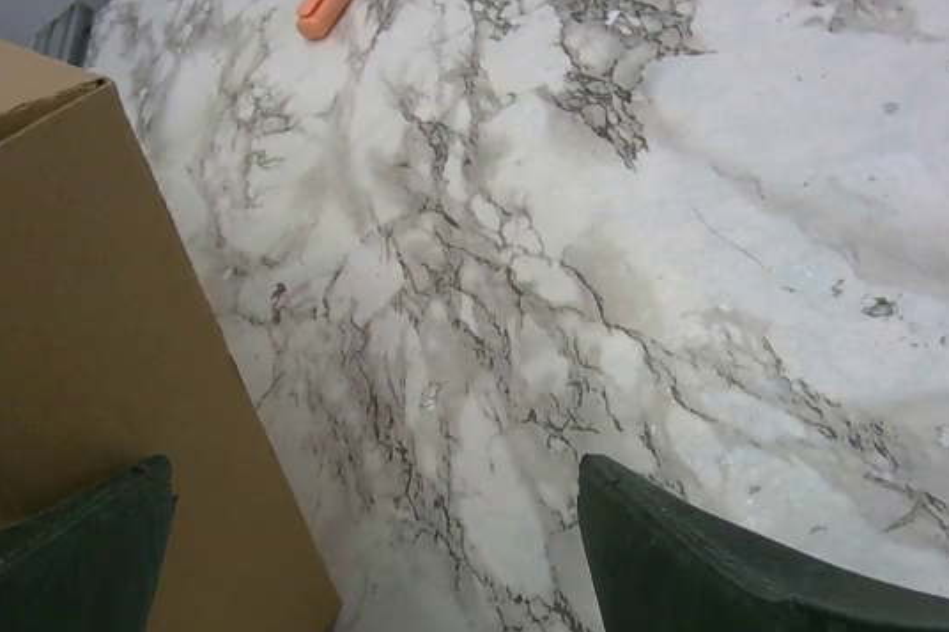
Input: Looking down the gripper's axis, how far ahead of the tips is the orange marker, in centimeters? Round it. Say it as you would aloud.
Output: Thirty-seven centimetres
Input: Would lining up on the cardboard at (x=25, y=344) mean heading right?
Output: No
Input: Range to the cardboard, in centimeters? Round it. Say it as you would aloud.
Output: Twelve centimetres
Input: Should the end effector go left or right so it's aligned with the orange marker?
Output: Left
